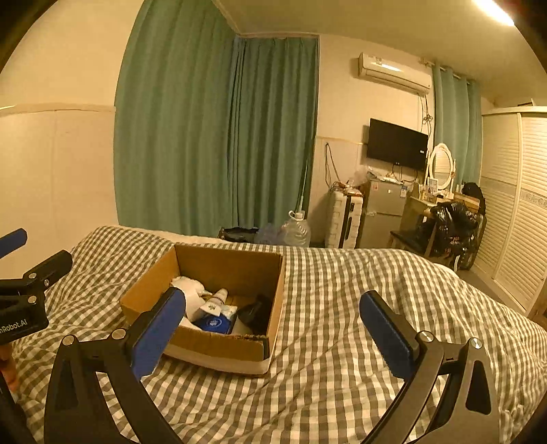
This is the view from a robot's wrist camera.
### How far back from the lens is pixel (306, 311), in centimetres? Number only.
37.1

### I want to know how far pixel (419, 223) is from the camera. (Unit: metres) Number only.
1.753

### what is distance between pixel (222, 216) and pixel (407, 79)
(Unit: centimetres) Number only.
262.4

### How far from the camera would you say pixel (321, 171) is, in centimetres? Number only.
216.1

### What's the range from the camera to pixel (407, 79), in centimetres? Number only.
148.5

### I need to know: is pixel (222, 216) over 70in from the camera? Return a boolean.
True

